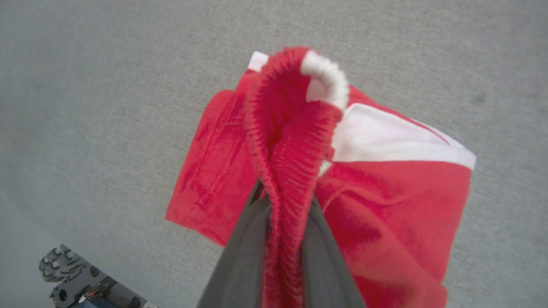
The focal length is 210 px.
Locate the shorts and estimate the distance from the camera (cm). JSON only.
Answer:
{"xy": [394, 200], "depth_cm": 14.0}

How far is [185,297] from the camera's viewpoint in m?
0.173

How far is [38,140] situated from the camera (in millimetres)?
214

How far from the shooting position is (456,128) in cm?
14.2

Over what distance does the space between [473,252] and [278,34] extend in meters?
0.209

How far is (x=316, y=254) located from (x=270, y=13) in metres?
0.184

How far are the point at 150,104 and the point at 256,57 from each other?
0.103m

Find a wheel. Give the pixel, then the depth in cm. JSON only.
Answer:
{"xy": [59, 263], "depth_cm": 42.8}

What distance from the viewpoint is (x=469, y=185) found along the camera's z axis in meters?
0.136

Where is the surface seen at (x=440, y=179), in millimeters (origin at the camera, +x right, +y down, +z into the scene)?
(111, 17, 137)

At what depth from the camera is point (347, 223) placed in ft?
0.452

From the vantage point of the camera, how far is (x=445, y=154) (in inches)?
5.46

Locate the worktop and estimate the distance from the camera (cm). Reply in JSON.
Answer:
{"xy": [107, 85], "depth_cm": 19.9}

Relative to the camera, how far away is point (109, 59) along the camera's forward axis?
0.659 ft

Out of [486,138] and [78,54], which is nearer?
[486,138]

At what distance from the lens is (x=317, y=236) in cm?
7.0

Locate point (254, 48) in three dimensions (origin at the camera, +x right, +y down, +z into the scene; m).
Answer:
(-0.015, -0.086, 0.171)

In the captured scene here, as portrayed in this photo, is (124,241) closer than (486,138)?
No

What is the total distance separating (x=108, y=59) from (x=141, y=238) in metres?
0.174

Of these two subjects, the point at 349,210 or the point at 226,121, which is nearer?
the point at 349,210
